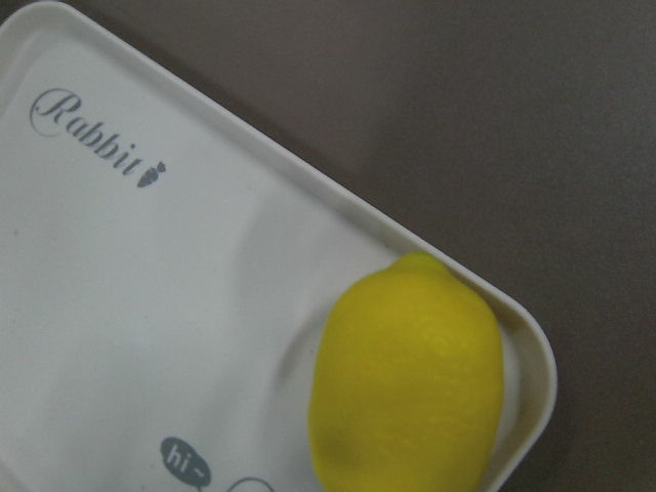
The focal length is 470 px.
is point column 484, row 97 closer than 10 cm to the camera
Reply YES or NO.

NO

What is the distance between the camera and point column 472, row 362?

Somewhere near 13.8 cm.

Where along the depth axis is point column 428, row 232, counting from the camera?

Maybe 19.3 cm.

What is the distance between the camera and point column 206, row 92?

I'd say 22.3 cm.

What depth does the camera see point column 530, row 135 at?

Its depth is about 18.5 cm.

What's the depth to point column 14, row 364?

The depth is 24.0 cm.

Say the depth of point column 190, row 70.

I'd estimate 22.6 cm.

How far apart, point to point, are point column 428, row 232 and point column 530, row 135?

approx 5.4 cm

